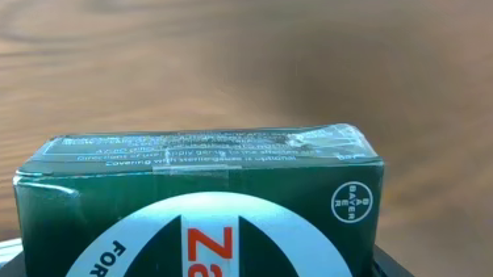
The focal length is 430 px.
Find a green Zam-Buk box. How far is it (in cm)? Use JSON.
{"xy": [199, 230], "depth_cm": 7.2}
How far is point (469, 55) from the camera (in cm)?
34.9
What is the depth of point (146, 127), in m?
0.364
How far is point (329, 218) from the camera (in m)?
0.073
